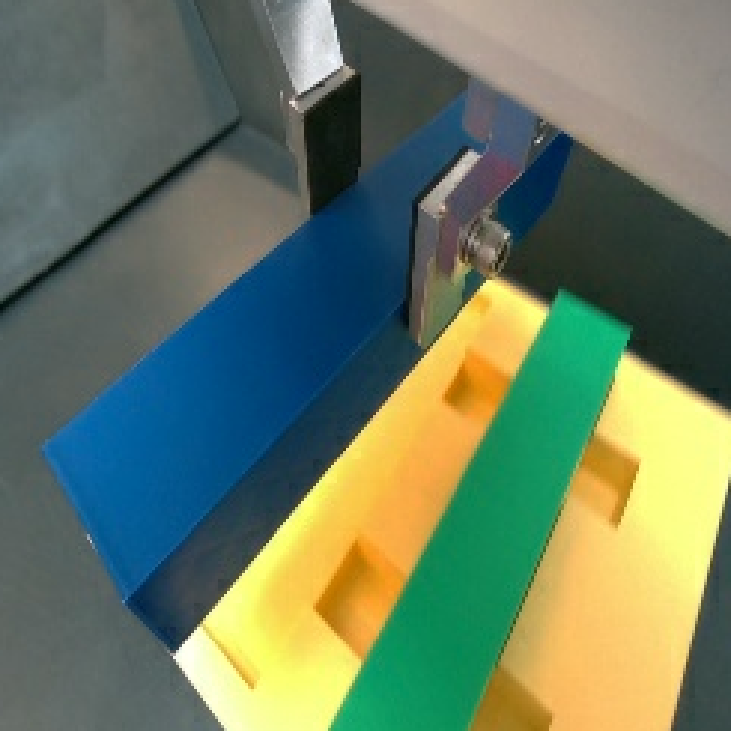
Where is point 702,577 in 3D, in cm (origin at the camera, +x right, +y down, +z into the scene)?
(14.3, 6.8, 20.0)

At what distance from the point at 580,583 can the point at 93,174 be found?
0.435 metres

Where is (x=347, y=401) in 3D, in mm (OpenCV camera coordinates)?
(-5, 8, 140)

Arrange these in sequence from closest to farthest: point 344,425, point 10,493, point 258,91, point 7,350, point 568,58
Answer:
point 568,58
point 344,425
point 10,493
point 7,350
point 258,91

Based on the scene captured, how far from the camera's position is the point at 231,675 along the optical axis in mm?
184

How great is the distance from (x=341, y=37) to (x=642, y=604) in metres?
0.359

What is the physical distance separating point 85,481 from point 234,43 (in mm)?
432

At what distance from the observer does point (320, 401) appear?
12.7cm

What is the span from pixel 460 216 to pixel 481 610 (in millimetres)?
109

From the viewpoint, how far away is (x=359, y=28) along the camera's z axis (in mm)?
366

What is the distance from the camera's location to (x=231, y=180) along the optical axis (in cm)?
43.9

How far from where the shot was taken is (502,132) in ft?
0.369

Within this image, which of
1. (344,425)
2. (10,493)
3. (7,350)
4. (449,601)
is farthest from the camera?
(7,350)

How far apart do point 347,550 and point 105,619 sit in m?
0.141

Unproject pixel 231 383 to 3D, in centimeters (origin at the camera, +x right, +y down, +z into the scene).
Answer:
(-3.6, 0.4, 12.4)

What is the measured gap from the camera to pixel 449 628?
6.53 inches

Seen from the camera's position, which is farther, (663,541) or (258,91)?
(258,91)

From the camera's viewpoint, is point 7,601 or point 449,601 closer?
point 449,601

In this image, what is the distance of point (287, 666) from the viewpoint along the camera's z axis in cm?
18.6

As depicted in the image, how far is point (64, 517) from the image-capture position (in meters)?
0.276

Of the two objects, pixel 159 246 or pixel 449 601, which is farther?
pixel 159 246

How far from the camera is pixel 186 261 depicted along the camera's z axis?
0.386 meters

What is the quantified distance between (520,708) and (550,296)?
0.740ft
